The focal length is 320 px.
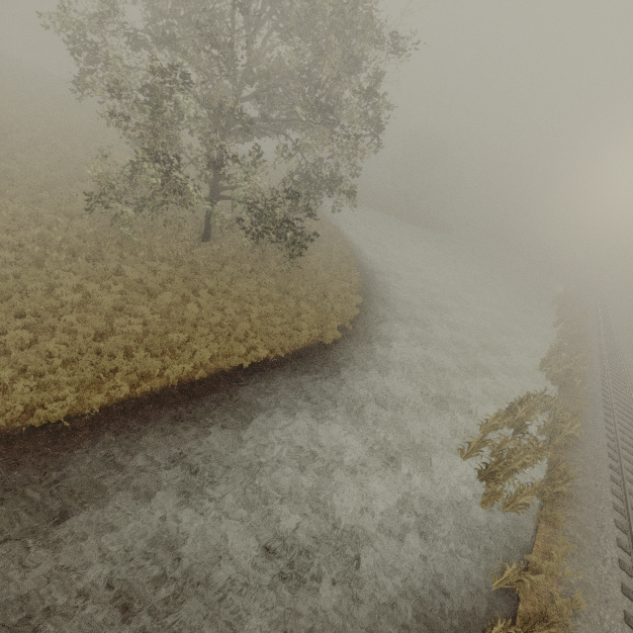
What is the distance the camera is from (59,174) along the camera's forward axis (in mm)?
18375

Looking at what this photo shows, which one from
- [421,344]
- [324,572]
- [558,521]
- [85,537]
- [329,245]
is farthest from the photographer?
[329,245]

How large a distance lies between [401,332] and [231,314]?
10622mm

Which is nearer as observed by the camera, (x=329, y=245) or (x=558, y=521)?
(x=558, y=521)

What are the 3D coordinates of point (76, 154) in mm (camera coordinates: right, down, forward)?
(-16423, -11073, 21672)

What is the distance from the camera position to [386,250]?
108 ft

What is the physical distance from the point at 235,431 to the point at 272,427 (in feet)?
4.12

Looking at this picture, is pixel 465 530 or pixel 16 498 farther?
pixel 465 530

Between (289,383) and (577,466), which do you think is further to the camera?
(577,466)

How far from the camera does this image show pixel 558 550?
33.6 ft

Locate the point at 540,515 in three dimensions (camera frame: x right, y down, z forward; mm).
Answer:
(8394, 7468, 11859)

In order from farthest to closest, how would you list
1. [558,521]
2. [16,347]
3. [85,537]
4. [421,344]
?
[421,344] > [558,521] > [16,347] > [85,537]

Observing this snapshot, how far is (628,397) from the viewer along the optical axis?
75.5 feet

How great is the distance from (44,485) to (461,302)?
1172 inches

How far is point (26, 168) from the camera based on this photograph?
58.9 ft

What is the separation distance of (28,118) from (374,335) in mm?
29525

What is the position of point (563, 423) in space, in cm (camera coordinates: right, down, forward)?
(1252, 545, 1606)

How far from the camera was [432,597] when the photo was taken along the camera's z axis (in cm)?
840

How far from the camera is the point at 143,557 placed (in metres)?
6.91

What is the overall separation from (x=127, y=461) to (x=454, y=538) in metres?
10.0

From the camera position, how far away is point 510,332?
27547 millimetres

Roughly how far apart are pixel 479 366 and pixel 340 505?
1458 cm

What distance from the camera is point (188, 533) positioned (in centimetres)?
755
